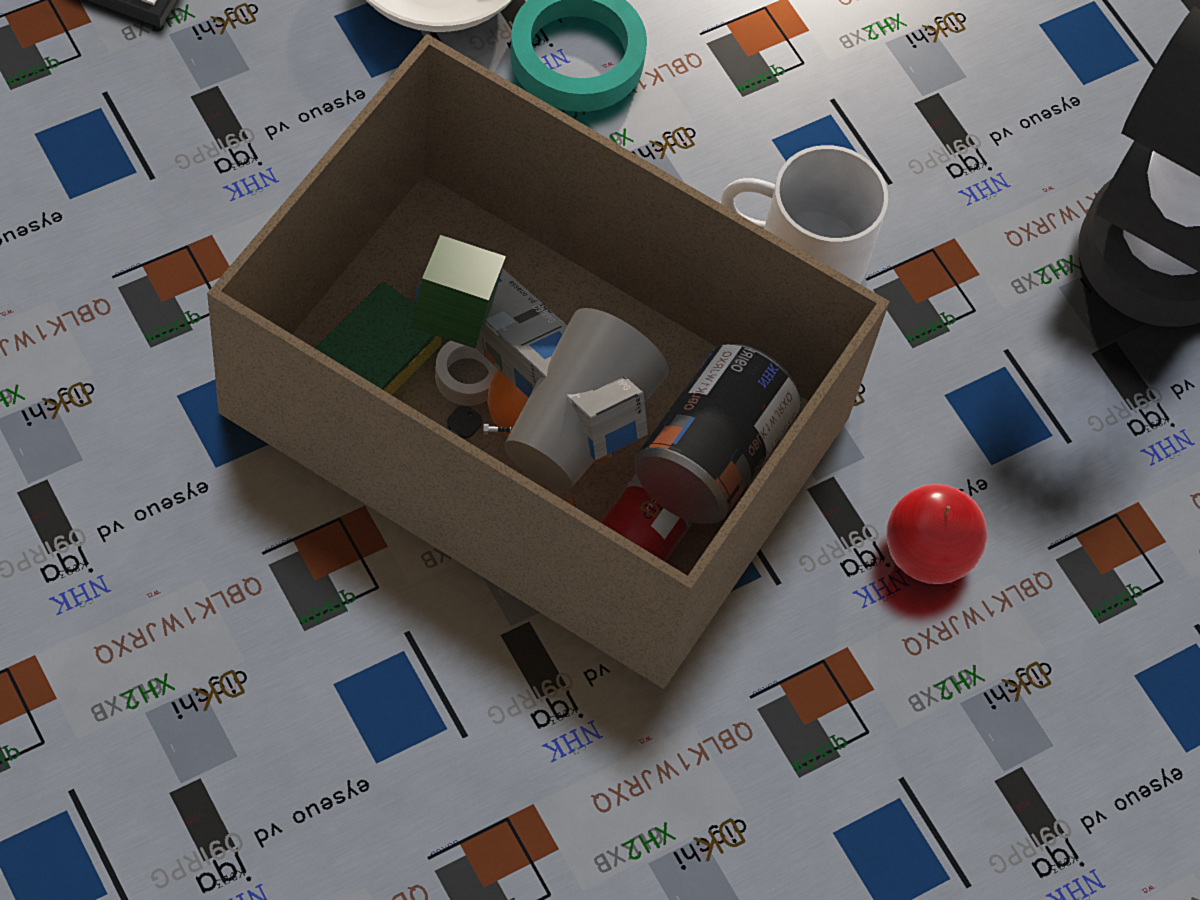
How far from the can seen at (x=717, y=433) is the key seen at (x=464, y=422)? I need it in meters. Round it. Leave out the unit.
0.2
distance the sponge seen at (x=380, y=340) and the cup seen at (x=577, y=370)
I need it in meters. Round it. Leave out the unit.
0.2
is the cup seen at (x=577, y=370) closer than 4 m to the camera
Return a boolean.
true
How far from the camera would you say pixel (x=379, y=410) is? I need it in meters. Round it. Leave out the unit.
1.8
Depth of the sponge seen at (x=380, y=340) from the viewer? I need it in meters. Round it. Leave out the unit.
1.9
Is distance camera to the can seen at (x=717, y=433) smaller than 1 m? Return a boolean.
false
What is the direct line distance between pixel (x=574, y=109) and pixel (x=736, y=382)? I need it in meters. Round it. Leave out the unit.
0.3
